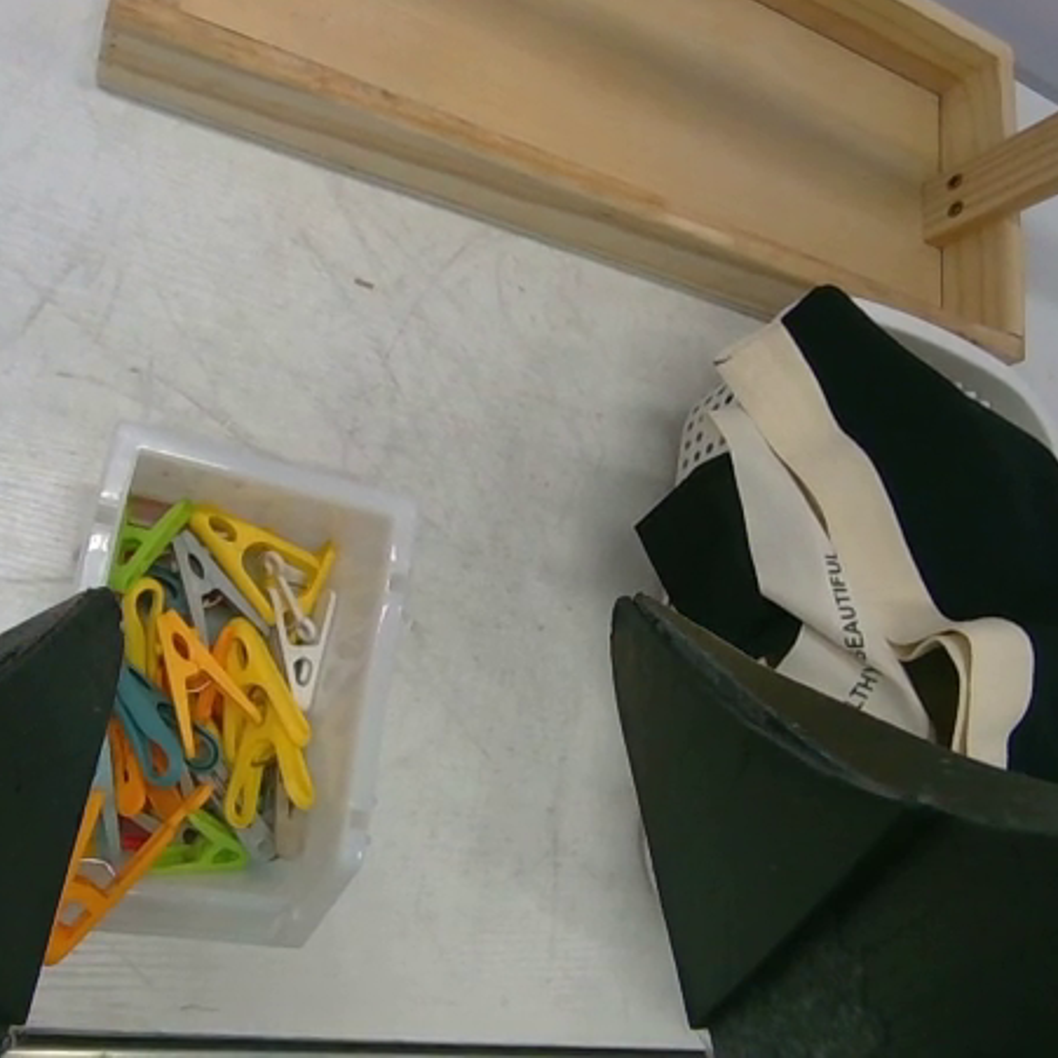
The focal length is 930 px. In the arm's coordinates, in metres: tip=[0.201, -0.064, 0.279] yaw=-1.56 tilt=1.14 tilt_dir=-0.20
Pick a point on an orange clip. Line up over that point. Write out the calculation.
Orange clip: at (188, 660)
Where the gripper would land: (158, 662)
Gap right in the image ≈ 0.011 m
Gap up in the image ≈ 0.001 m
Image right, in the arm's axes = (cos(yaw), sin(yaw)) = (cos(-1.56), sin(-1.56)) = (0.011, -1.000)
Image up, in the arm's axes = (-sin(yaw), cos(yaw)) = (1.000, 0.011)
Move = gap right · image right + gap up · image up = 0.011 · (0.011, -1.000) + 0.001 · (1.000, 0.011) = (0.001, -0.011) m
Goal = tip + move = (0.201, -0.064) + (0.001, -0.011) = (0.202, -0.075) m
Distance to move = √(0.001² + (-0.011)²) = 0.011 m
Lined up before moving (within 0.02 m)? 0.011 < 0.02, so yes
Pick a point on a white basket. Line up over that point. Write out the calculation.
White basket: at (273, 904)
Where the gripper would land: (158, 662)
Gap right in the image ≈ 0.049 m
Gap up in the image ≈ -0.090 m
Image right, in the arm's axes = (cos(yaw), sin(yaw)) = (cos(-1.56), sin(-1.56)) = (0.011, -1.000)
Image up, in the arm's axes = (-sin(yaw), cos(yaw)) = (1.000, 0.011)
Move = gap right · image right + gap up · image up = 0.049 · (0.011, -1.000) + (-0.090) · (1.000, 0.011) = (-0.089, -0.050) m
Goal = tip + move = (0.201, -0.064) + (-0.089, -0.050) = (0.112, -0.114) m
Distance to move = √((-0.089)² + (-0.050)²) = 0.102 m
Lined up before moving (within 0.02 m)? 0.102 ≥ 0.02, so no
